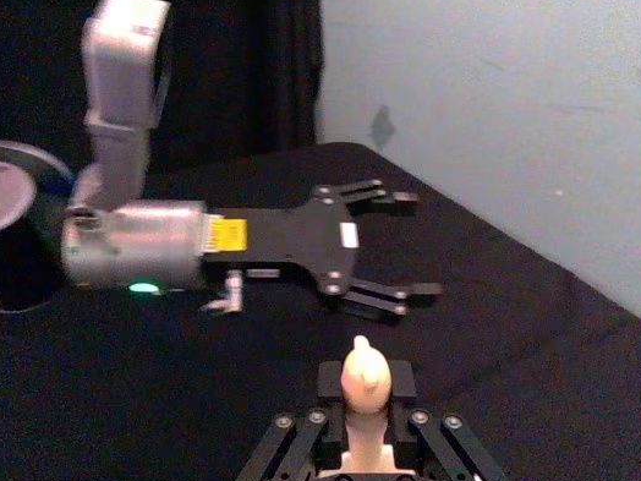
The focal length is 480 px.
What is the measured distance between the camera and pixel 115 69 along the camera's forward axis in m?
0.182

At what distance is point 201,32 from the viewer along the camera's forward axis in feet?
2.649

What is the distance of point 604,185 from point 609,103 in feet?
0.248

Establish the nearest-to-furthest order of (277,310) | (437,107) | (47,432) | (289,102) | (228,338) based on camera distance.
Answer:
1. (47,432)
2. (228,338)
3. (277,310)
4. (437,107)
5. (289,102)

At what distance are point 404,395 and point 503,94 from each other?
46.3cm

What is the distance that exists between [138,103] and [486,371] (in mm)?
323

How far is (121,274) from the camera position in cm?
28.4

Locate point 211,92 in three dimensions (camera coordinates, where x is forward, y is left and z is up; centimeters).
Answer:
(86.0, 19.5, 26.5)

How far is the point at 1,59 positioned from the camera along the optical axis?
72.4cm

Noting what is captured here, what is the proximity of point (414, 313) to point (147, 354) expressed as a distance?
0.770 ft

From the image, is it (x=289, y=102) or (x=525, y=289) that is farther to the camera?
(x=289, y=102)

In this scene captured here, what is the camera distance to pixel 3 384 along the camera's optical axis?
0.381m

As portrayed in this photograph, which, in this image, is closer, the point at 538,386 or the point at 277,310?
the point at 538,386

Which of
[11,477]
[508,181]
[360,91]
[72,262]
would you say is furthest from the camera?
[360,91]

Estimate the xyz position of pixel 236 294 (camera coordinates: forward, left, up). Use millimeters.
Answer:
(288, 49, -32)

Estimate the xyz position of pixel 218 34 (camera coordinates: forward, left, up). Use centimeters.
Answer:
(82.0, 17.5, 35.3)

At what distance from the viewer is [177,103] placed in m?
0.846

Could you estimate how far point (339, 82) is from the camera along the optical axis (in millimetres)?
830

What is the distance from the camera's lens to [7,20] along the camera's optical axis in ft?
2.310

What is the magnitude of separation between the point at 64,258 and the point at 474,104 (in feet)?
1.523

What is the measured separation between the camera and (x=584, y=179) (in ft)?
1.491

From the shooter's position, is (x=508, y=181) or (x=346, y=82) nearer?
(x=508, y=181)

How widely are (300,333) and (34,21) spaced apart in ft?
2.112
